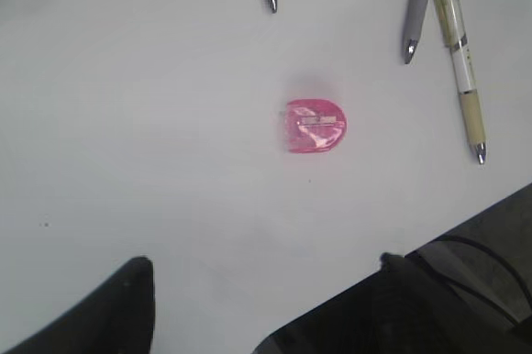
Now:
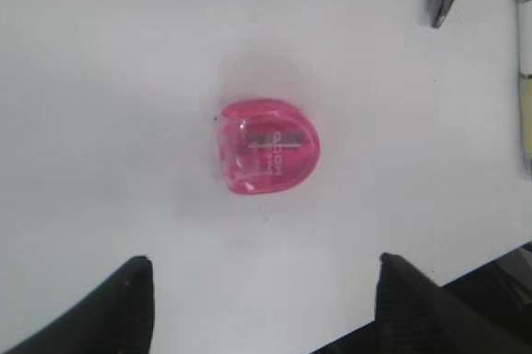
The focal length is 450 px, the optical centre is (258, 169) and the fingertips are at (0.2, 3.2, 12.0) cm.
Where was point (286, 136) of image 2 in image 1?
[326, 117]
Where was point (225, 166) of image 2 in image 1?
[287, 138]
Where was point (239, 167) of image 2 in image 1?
[297, 137]
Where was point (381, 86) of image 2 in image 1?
[378, 97]
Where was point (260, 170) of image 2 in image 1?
[311, 138]
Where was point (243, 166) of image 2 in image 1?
[299, 136]
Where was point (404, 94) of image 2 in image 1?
[392, 102]
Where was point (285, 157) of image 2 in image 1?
[326, 130]
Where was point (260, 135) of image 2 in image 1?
[309, 116]
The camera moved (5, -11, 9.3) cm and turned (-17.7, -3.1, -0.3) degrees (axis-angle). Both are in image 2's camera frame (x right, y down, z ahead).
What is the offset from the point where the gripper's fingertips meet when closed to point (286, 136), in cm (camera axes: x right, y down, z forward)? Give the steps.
Match in image 1: (326, 117)
Lens distortion: small
With the camera's turn undone = (326, 117) rotated by (17.7, 3.1, 0.3) degrees = (359, -35)
Shift in y = -35 - 136 = -171 px
Pixels from centre = -35 - 169 = -204 px
Depth = (focal length * move down - pixels from centre * move ahead) / shift = (450 * (-11) - (-204) * 9.3) / (-171) = (-4950 - (-1897.2)) / (-171) = -3052.8 / (-171) = 17.9 cm
Right of the camera = (x - centre x) * depth / focal length = (286 - 258) * 17.9 / 450 = 1.1 cm
Down from the camera = (y - centre y) * depth / focal length = (136 - 169) * 17.9 / 450 = -1.3 cm
Offset = (right, down, depth) - fingertips = (1.1, -1.3, 17.9) - (0.2, 3.2, 12.0) = (0.9, -4.5, 5.9) cm
Between the fingers? no
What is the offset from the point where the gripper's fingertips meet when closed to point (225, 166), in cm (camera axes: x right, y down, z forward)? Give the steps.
Match in image 1: (287, 138)
Lens distortion: small
With the camera's turn undone = (287, 138) rotated by (17.7, 3.1, 0.3) degrees = (315, -10)
Shift in y = -10 - 166 = -176 px
Pixels from centre = -10 - 169 = -179 px
Depth = (focal length * move down - pixels from centre * move ahead) / shift = (450 * (-11) - (-179) * 9.3) / (-176) = (-4950 - (-1664.7)) / (-176) = -3285.3 / (-176) = 18.7 cm
Right of the camera = (x - centre x) * depth / focal length = (225 - 258) * 18.7 / 450 = -1.4 cm
Down from the camera = (y - centre y) * depth / focal length = (166 - 169) * 18.7 / 450 = -0.1 cm
Offset = (right, down, depth) - fingertips = (-1.4, -0.1, 18.7) - (0.2, 3.2, 12.0) = (-1.6, -3.3, 6.7) cm
Between the fingers? no
